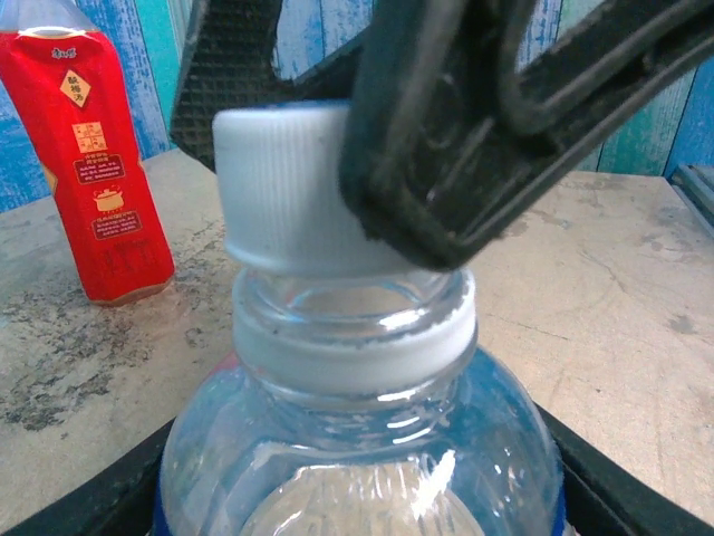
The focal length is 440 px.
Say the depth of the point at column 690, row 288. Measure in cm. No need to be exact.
About 31 centimeters from the camera.
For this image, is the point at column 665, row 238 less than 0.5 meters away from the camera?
yes
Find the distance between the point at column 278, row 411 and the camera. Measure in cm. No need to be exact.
Maybe 7 centimeters.
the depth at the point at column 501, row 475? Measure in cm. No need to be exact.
Close to 6 centimeters.
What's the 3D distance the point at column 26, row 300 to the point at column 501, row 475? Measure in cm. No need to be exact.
Just about 37 centimeters.
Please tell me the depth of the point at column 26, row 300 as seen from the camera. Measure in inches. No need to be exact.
13 inches.
